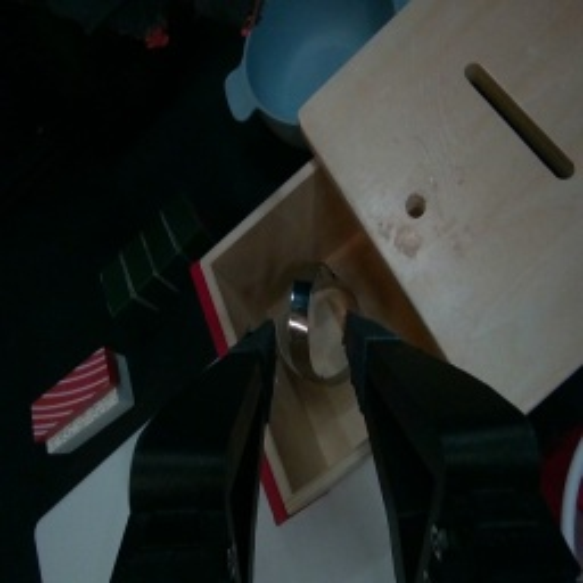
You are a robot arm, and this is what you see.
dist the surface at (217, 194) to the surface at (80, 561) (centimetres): 27.4
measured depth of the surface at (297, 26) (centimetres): 34.3
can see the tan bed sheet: No
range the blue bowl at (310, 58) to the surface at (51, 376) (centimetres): 35.7
